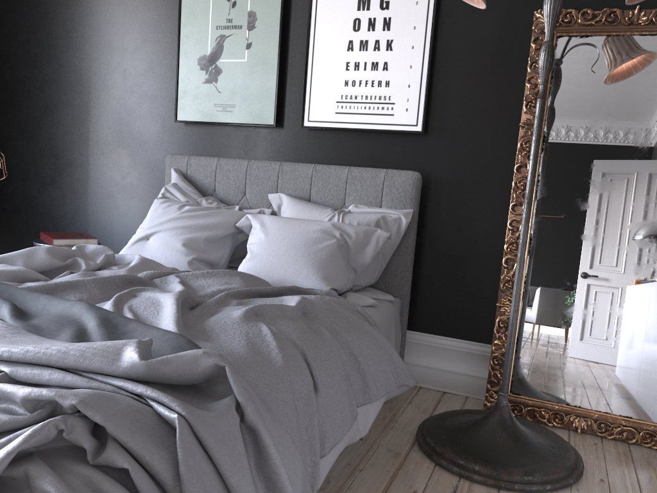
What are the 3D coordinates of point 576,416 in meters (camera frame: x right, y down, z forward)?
(1.30, 0.84, 2.99)

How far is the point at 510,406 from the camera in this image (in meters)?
3.11

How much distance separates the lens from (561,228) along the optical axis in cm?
302

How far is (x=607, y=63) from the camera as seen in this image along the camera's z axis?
9.59ft

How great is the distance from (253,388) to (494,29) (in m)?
2.54

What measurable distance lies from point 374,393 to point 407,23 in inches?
84.8

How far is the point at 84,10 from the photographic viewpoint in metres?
4.22

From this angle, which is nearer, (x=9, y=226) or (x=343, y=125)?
(x=343, y=125)

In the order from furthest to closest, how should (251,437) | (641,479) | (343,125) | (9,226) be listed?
1. (9,226)
2. (343,125)
3. (641,479)
4. (251,437)

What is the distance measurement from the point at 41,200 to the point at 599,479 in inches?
170

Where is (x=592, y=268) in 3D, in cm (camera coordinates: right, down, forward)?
(138, 5, 297)

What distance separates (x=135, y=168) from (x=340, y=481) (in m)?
2.84

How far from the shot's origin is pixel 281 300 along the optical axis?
2.44m

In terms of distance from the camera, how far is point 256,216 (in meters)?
3.26

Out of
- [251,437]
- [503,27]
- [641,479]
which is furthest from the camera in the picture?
[503,27]

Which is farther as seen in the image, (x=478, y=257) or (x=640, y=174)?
(x=478, y=257)

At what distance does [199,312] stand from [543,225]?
74.4 inches

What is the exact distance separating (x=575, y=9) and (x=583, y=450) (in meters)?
2.26

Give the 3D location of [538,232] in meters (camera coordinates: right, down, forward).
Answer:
(1.13, -0.14, 3.06)

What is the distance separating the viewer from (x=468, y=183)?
330cm

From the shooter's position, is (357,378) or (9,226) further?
(9,226)

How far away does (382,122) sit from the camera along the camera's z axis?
340 cm

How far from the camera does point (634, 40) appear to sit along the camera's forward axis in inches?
113
